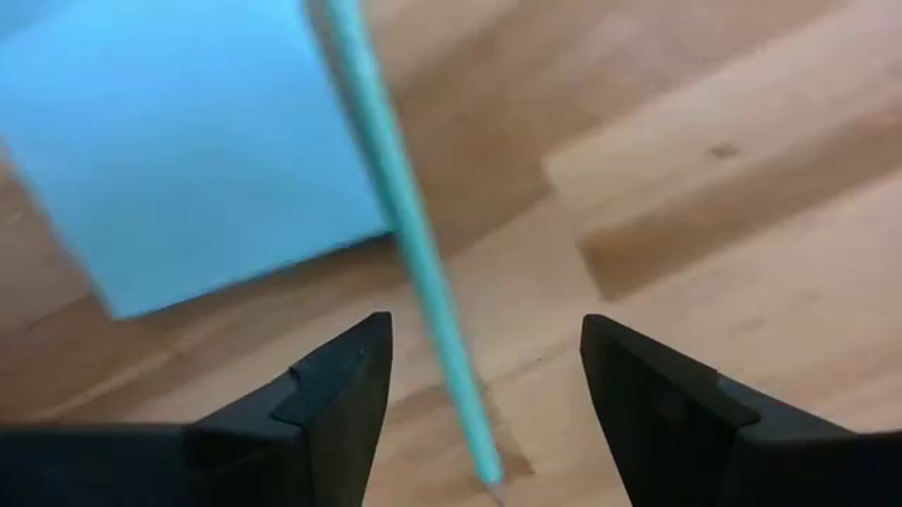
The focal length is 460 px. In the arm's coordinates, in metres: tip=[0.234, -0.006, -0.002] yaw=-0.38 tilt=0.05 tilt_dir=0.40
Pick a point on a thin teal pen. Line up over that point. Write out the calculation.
Thin teal pen: at (409, 240)
Where the gripper would land: (487, 304)
Gap right in the picture ~ -0.021 m
Gap up in the picture ~ 0.020 m
Picture right, in the arm's axes = (cos(yaw), sin(yaw)) = (cos(-0.38), sin(-0.38)) = (0.929, -0.371)
Picture up, in the arm's axes = (-sin(yaw), cos(yaw)) = (0.371, 0.929)
Move = gap right * picture right + gap up * picture up = -0.021 * (0.929, -0.371) + 0.020 * (0.371, 0.929) = (-0.012, 0.026) m
Goal = tip + move = (0.234, -0.006) + (-0.012, 0.026) = (0.222, 0.020) m
Length of the move = sqrt((-0.012)**2 + 0.026**2) = 0.029 m
Lined up already (within 0.02 m)? 0.029 >= 0.02, so no
